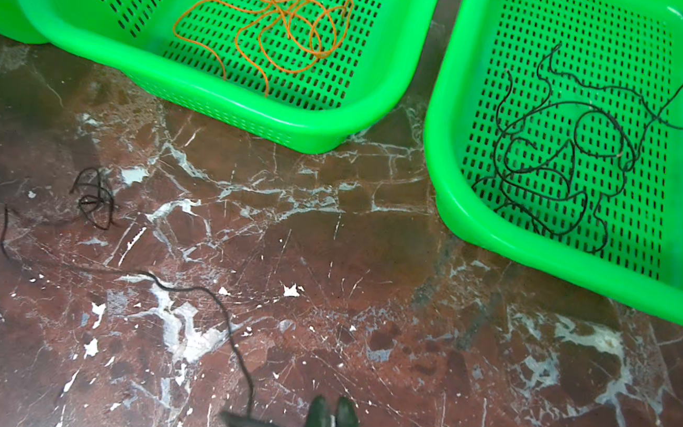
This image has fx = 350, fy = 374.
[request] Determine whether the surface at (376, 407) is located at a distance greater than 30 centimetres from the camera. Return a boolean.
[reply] false
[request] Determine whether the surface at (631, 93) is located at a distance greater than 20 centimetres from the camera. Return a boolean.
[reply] true
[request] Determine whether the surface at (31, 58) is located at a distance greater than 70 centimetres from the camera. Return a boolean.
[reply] false
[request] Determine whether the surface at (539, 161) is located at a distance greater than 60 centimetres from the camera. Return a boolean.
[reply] false
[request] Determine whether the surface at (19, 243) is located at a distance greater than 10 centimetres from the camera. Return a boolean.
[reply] true
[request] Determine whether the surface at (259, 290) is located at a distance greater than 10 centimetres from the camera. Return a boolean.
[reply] true
